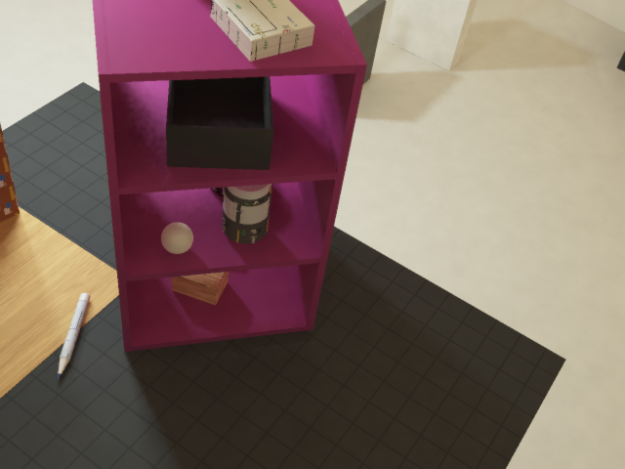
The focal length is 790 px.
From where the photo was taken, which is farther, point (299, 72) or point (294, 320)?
point (294, 320)

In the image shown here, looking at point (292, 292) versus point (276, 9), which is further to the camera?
point (292, 292)

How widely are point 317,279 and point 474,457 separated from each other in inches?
13.10

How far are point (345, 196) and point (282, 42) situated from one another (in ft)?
5.098

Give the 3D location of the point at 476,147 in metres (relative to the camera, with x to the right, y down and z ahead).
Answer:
(0.544, -0.291, 2.636)

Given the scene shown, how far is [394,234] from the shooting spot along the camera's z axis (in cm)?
231.9

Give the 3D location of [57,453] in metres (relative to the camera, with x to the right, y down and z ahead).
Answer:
(-0.337, 0.289, 1.046)

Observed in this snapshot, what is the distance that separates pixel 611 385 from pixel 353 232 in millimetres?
808

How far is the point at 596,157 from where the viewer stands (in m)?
2.674

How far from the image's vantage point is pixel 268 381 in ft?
3.803

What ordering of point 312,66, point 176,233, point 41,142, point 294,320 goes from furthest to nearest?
point 41,142, point 294,320, point 176,233, point 312,66

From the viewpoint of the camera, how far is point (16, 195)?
128.8cm

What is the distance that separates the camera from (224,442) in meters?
1.086

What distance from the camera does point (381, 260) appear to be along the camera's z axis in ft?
4.419

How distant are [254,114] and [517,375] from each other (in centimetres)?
57.0

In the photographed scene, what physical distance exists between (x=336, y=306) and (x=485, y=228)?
1.220 m

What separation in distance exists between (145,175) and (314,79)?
0.266m

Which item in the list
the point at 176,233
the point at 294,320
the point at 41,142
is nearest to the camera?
the point at 176,233

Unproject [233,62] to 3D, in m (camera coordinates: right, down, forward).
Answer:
(-0.084, -0.184, 0.845)

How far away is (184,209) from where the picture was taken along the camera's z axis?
1.135 meters

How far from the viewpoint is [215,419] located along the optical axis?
1.107 meters

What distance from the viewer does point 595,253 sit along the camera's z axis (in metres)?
2.364
